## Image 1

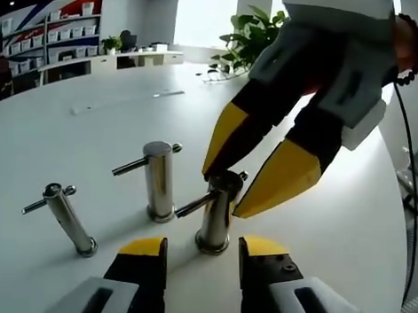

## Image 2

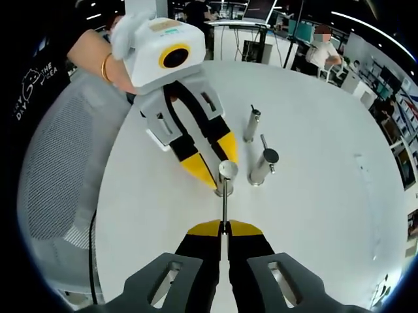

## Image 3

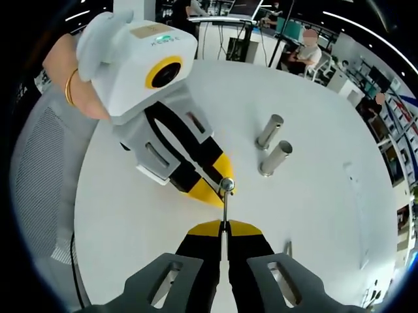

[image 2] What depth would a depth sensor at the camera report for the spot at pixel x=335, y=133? Its depth is about 26.1 centimeters.
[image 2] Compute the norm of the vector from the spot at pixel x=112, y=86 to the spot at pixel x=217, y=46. Straight line: 180.8 centimeters.
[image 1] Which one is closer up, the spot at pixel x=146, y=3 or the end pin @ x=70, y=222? The end pin @ x=70, y=222 is the nearer one.
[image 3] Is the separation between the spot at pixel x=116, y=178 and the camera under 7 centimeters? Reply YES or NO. NO
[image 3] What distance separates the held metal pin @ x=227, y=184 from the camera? Its depth is about 12.0 centimeters.
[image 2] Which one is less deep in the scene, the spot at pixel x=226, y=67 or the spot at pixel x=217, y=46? The spot at pixel x=226, y=67 is closer to the camera.
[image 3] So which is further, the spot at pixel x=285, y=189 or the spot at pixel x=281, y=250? The spot at pixel x=285, y=189, by depth.
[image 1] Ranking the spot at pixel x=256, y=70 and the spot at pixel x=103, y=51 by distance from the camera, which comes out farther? the spot at pixel x=103, y=51
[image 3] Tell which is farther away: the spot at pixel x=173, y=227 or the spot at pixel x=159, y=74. The spot at pixel x=173, y=227 is farther.
